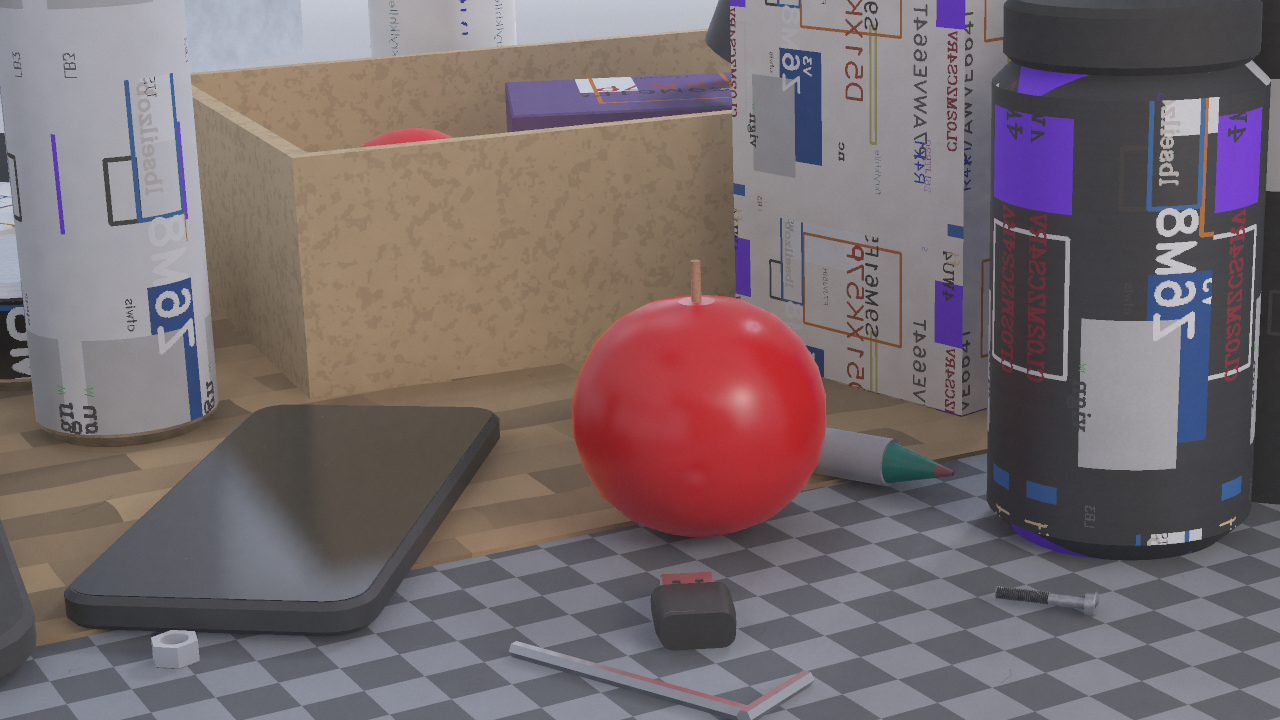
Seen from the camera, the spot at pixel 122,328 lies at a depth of 625 mm.
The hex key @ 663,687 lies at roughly 460 mm from the camera.
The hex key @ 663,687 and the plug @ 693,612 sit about 28 mm from each other.
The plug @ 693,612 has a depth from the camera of 484 mm.
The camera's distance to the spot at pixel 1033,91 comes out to 508 mm.
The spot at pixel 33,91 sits 608 mm from the camera.
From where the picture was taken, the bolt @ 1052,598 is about 499 mm away.
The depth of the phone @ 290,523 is 546 mm.
